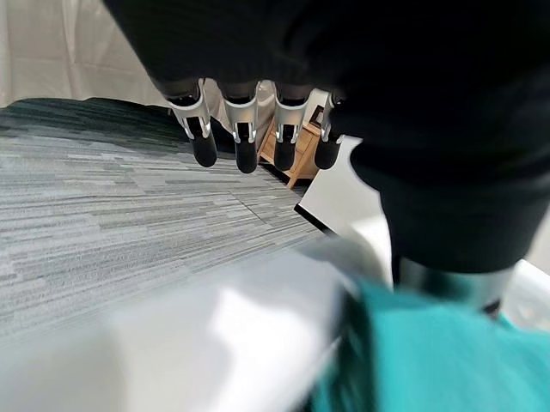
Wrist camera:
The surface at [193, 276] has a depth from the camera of 77.8 cm.
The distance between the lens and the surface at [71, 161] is 94.2 cm.
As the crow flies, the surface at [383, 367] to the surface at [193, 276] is 75.8 cm.
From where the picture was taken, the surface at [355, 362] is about 8.8 cm away.
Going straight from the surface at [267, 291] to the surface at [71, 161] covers 113.5 cm.
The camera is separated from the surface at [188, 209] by 103.7 cm.
